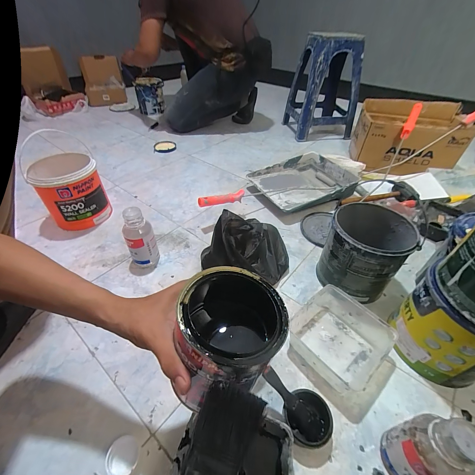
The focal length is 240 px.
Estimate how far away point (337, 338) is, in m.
0.482
